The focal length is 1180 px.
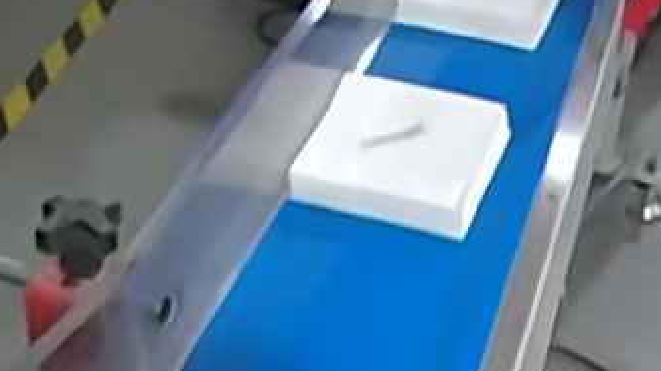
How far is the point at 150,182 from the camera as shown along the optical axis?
2.22 meters

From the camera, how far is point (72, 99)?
2.22 meters

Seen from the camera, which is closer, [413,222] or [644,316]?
[413,222]

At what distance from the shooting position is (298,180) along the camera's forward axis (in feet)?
2.43

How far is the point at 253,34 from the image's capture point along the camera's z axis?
2.40 metres

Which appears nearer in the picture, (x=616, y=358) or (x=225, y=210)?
(x=225, y=210)

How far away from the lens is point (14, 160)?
2140mm

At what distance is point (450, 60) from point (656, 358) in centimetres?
109.9

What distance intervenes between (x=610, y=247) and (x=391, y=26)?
1.11 metres

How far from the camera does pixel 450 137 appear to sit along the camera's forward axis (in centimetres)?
78.1

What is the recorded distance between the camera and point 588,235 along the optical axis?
1.92 metres

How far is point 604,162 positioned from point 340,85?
1.28 meters

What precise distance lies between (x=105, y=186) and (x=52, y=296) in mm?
1606

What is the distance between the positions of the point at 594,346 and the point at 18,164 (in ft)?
3.46

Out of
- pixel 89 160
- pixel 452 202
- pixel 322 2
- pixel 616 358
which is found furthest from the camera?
pixel 89 160

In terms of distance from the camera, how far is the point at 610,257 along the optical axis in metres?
1.92

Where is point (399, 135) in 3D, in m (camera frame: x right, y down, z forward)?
(0.046, -0.033, 0.775)

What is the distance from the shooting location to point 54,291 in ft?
1.99

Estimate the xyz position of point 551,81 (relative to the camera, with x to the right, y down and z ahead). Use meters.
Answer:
(0.168, -0.079, 0.886)

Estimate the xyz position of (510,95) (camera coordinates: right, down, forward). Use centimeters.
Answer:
(13.6, -6.8, 88.5)

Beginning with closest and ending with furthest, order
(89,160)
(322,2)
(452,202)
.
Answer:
1. (452,202)
2. (322,2)
3. (89,160)

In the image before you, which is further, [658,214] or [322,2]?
[658,214]

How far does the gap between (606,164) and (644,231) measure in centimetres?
13.9
